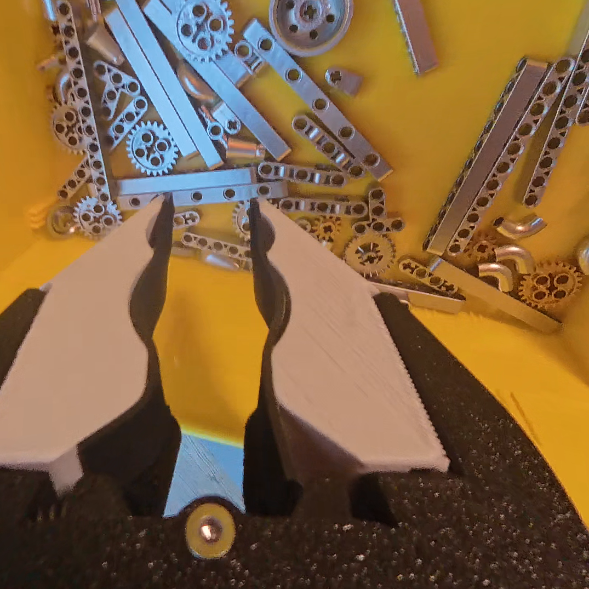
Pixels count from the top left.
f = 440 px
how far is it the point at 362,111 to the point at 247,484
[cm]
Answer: About 17.5 cm
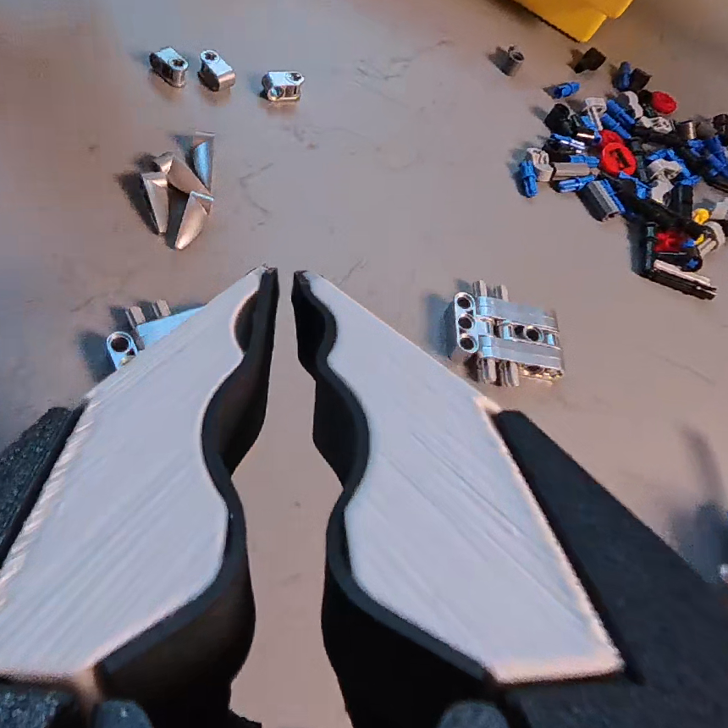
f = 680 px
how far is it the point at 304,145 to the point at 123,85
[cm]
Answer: About 7.1 cm
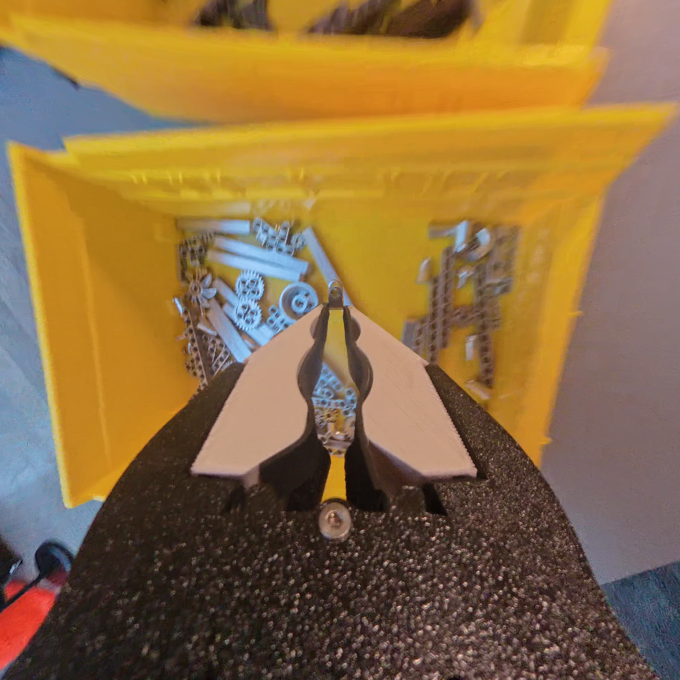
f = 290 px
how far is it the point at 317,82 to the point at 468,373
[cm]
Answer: About 19.8 cm
